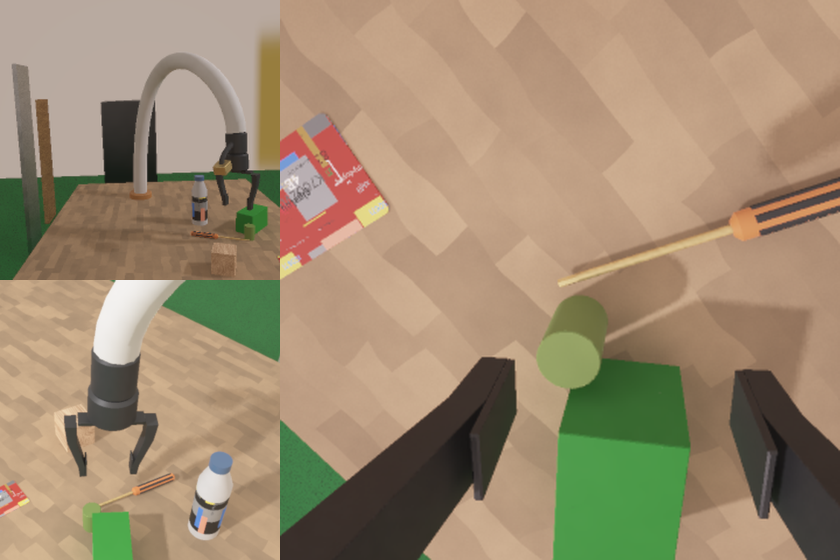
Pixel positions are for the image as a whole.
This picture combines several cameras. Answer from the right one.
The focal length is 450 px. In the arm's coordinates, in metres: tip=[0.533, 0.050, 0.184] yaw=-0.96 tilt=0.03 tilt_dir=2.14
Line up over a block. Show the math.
Block: pixel (619, 489)
Going straight down, the gripper lands at: (632, 276)
Error right in the image ≈ -0.002 m
Error up in the image ≈ -0.068 m
Image right, in the arm's axes = (cos(yaw), sin(yaw)) = (cos(-0.96), sin(-0.96)) = (0.574, -0.819)
Image up, in the arm's axes = (-sin(yaw), cos(yaw)) = (0.819, 0.574)
Move = error right × image right + error up × image up = -0.002 × (0.574, -0.819) + (-0.068) × (0.819, 0.574) = (-0.057, -0.037) m
Goal = tip + move = (0.533, 0.050) + (-0.057, -0.037) = (0.476, 0.013) m
Distance to move = √((-0.057)² + (-0.037)²) = 0.068 m
Lined up to begin with (within 0.02 m)? 0.068 ≥ 0.02, so no
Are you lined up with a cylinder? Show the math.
Cylinder: pixel (574, 342)
Going straight down, the gripper lands at: (632, 276)
Error right in the image ≈ -0.023 m
Error up in the image ≈ -0.016 m
Image right, in the arm's axes = (cos(yaw), sin(yaw)) = (cos(-0.96), sin(-0.96)) = (0.574, -0.819)
Image up, in the arm's axes = (-sin(yaw), cos(yaw)) = (0.819, 0.574)
Move = error right × image right + error up × image up = -0.023 × (0.574, -0.819) + (-0.016) × (0.819, 0.574) = (-0.026, 0.010) m
Goal = tip + move = (0.533, 0.050) + (-0.026, 0.010) = (0.507, 0.060) m
Distance to move = √((-0.026)² + 0.010²) = 0.028 m
Lined up (within 0.02 m)? 0.028 ≥ 0.02, so no
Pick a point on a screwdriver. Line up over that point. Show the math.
Screwdriver: pixel (789, 210)
Going straight down, the gripper lands at: (632, 276)
Error right in the image ≈ 0.065 m
Error up in the image ≈ 0.037 m
Image right, in the arm's axes = (cos(yaw), sin(yaw)) = (cos(-0.96), sin(-0.96)) = (0.574, -0.819)
Image up, in the arm's axes = (-sin(yaw), cos(yaw)) = (0.819, 0.574)
Move = error right × image right + error up × image up = 0.065 × (0.574, -0.819) + 0.037 × (0.819, 0.574) = (0.068, -0.032) m
Goal = tip + move = (0.533, 0.050) + (0.068, -0.032) = (0.601, 0.018) m
Distance to move = √(0.068² + (-0.032)²) = 0.075 m
Lined up to begin with (within 0.02 m)? 0.075 ≥ 0.02, so no
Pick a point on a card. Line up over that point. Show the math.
Card: pixel (295, 201)
Going straight down, the gripper lands at: (632, 276)
Error right in the image ≈ -0.167 m
Error up in the image ≈ 0.033 m
Image right, in the arm's axes = (cos(yaw), sin(yaw)) = (cos(-0.96), sin(-0.96)) = (0.574, -0.819)
Image up, in the arm's axes = (-sin(yaw), cos(yaw)) = (0.819, 0.574)
Move = error right × image right + error up × image up = -0.167 × (0.574, -0.819) + 0.033 × (0.819, 0.574) = (-0.069, 0.156) m
Goal = tip + move = (0.533, 0.050) + (-0.069, 0.156) = (0.464, 0.206) m
Distance to move = √((-0.069)² + 0.156²) = 0.171 m
Lined up to begin with (within 0.02 m)? 0.171 ≥ 0.02, so no
